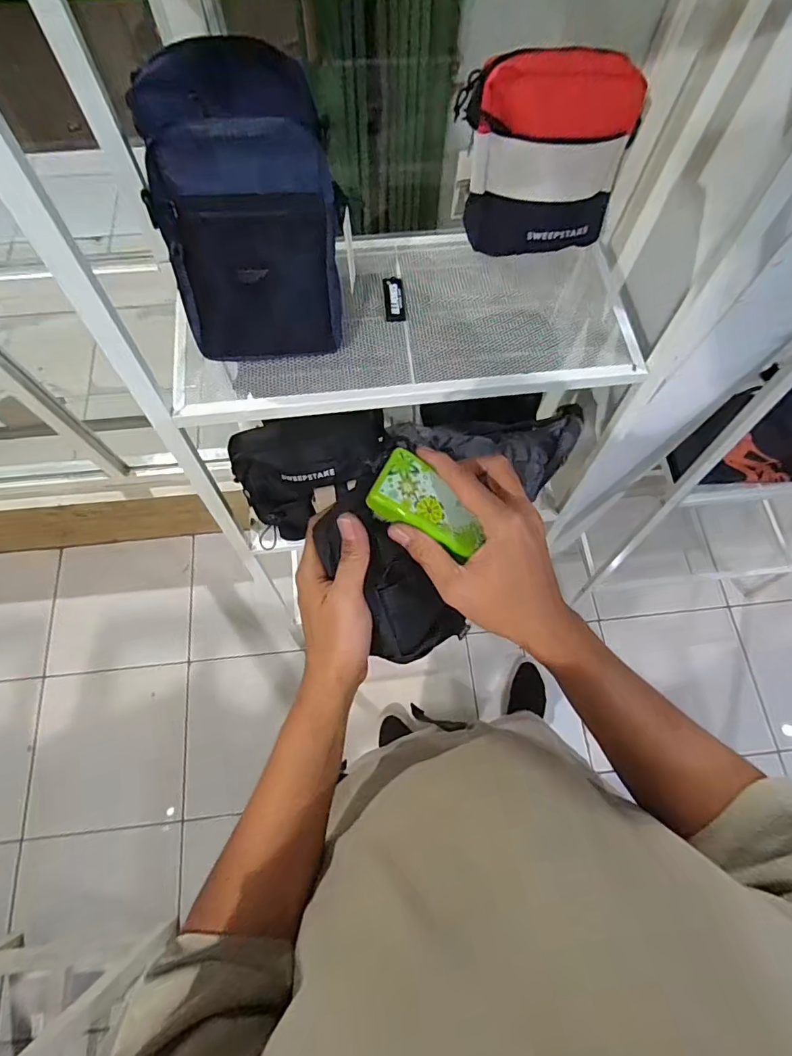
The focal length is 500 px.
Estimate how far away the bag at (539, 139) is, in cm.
55.4
